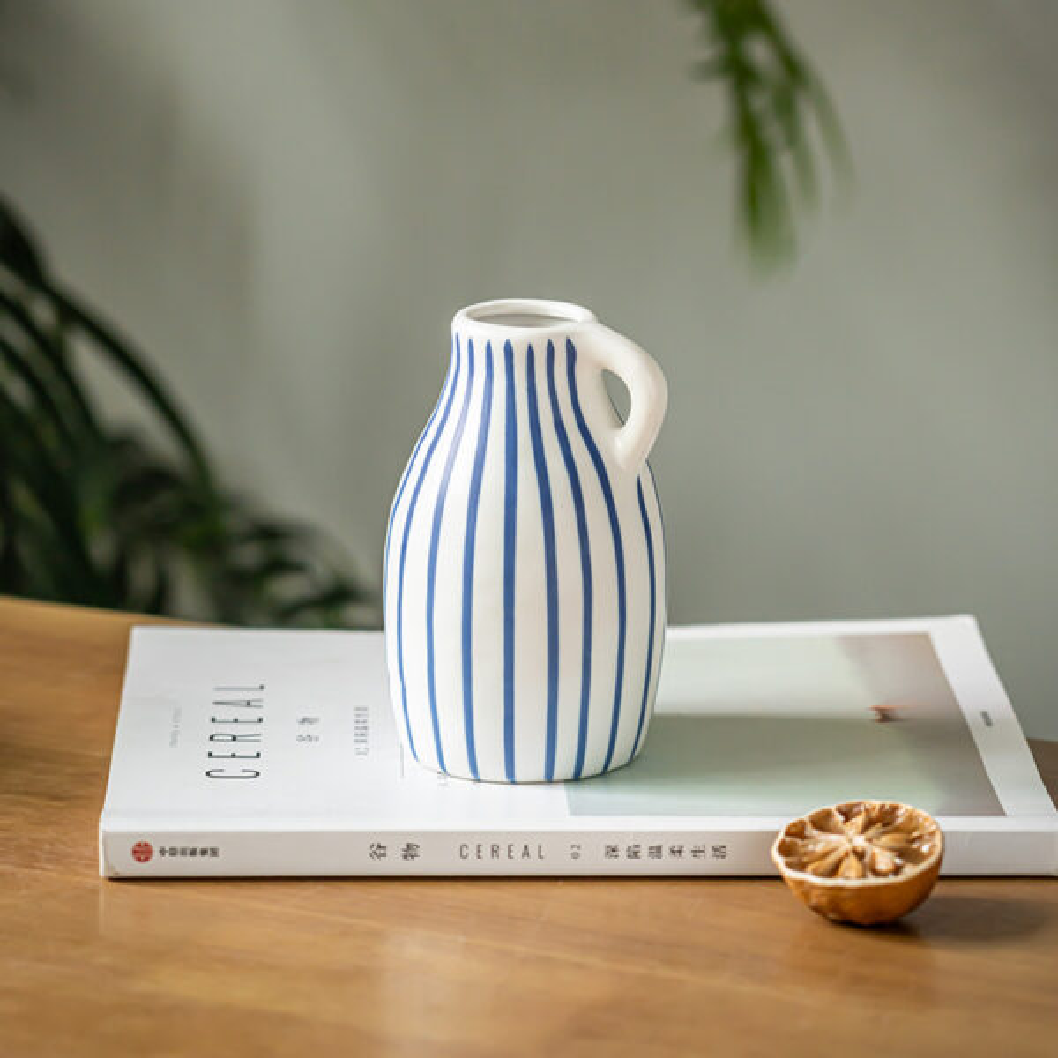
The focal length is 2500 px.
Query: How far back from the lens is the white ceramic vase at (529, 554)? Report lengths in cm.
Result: 63.8 cm
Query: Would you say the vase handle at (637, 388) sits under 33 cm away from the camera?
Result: no
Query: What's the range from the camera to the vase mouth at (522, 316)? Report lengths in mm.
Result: 668 mm
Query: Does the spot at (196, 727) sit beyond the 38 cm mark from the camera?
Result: yes
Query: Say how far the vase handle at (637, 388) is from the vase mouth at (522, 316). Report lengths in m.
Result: 0.047 m
